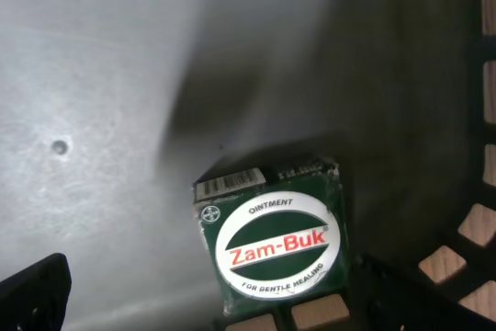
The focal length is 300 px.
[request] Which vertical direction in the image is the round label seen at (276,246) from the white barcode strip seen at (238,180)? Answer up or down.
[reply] Down.
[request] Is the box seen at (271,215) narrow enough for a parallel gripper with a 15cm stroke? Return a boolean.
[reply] True
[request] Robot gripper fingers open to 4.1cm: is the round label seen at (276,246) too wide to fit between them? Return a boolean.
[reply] True
